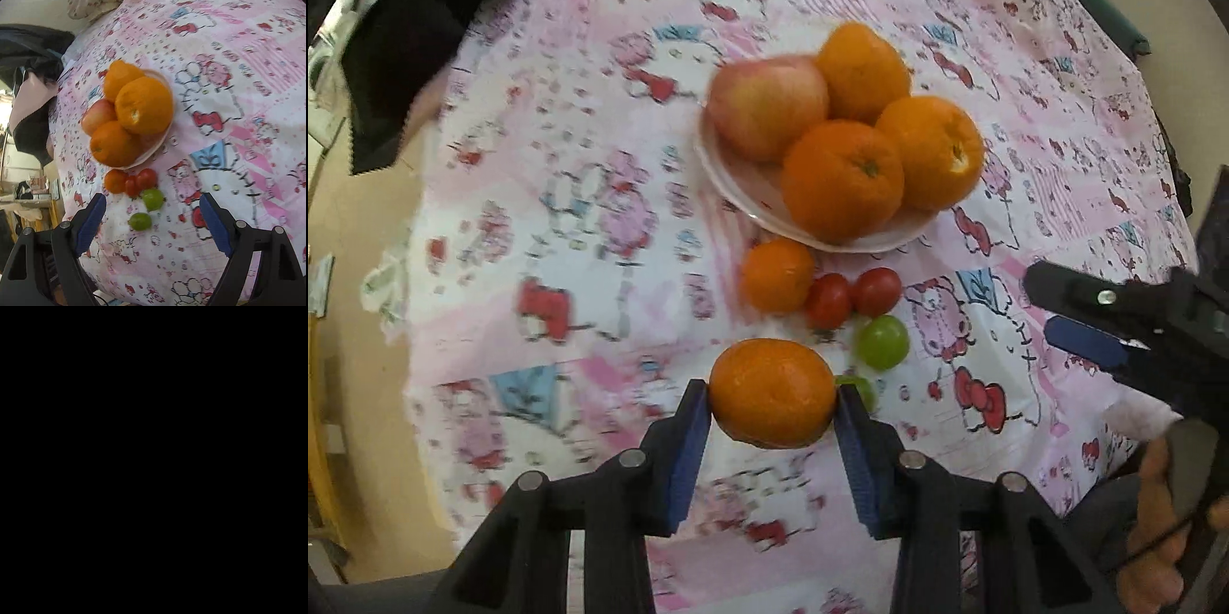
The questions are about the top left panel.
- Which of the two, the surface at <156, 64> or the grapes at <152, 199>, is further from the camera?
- The surface at <156, 64>, I'd say.
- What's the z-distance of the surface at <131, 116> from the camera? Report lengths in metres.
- The camera is 0.174 metres from the surface at <131, 116>.
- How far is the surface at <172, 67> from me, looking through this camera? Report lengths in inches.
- Looks like 9.5 inches.
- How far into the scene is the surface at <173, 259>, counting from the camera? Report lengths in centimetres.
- Maybe 17.7 centimetres.
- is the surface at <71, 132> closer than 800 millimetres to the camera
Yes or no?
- yes
